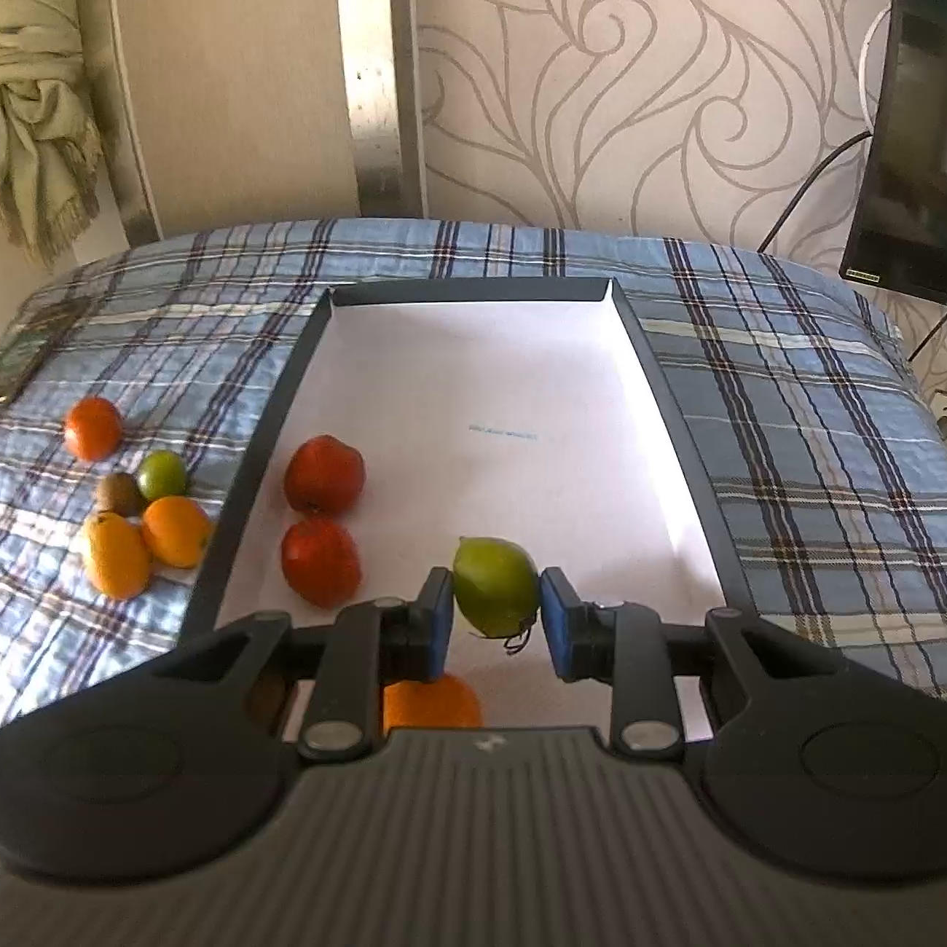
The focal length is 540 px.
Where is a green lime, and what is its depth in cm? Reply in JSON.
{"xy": [494, 573], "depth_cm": 13.4}
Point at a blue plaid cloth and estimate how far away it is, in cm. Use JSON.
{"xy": [867, 544], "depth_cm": 20.7}
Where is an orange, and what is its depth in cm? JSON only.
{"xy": [175, 527], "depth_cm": 19.5}
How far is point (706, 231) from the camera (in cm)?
52.7
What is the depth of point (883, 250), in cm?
41.5
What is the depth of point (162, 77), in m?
0.403
